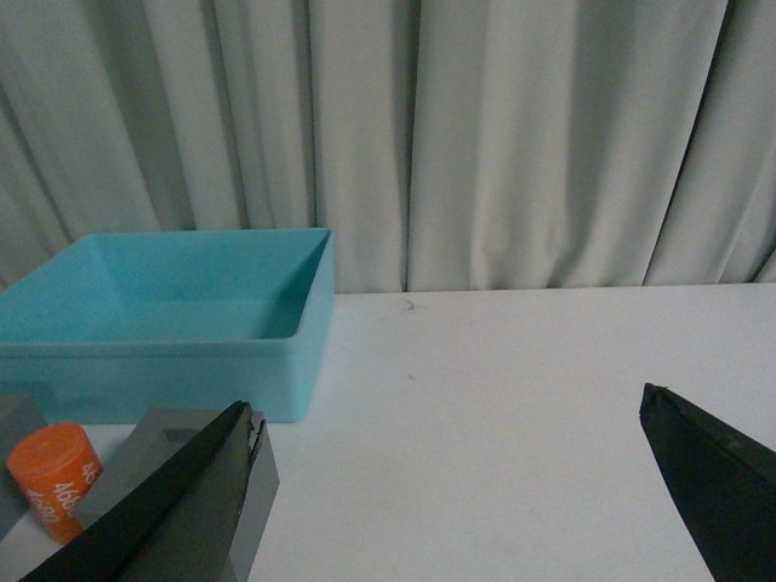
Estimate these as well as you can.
[request] Does moving the cylinder at (55, 479) a short way to the right in the image take it farther from the square-recess cube at (251, 515)?
[reply] No
[request] Viewing this photo the right way up, on which side of the cylinder at (55, 479) does the square-recess cube at (251, 515) appear: right or left?
[reply] Right
